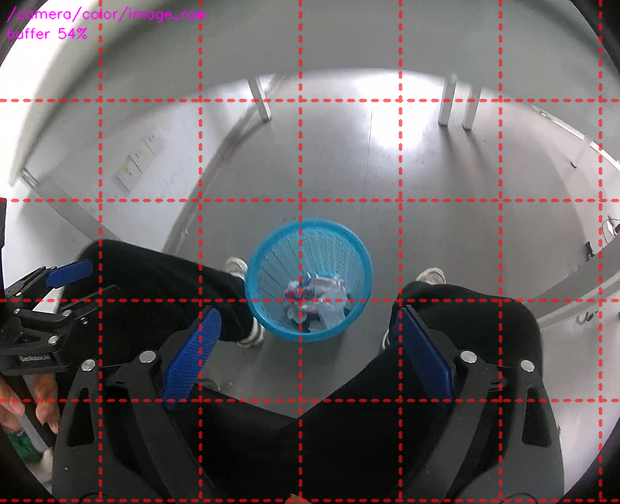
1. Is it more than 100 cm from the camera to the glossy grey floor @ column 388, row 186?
No
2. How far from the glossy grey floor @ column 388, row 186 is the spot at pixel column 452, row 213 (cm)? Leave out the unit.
27.4
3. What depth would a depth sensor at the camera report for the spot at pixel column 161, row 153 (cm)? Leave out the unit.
72.9
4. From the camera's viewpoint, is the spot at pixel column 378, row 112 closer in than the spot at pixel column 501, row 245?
No
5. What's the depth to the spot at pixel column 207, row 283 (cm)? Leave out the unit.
46.9
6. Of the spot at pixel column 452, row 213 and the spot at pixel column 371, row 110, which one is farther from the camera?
spot at pixel column 371, row 110
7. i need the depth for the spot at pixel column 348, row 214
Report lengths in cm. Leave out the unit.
83.4
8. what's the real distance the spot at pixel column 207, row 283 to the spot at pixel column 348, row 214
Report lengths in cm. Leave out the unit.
54.6
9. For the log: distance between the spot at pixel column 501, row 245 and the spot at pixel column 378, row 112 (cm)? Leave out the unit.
94.0
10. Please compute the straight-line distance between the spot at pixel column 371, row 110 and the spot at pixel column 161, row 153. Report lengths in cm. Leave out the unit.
109.3
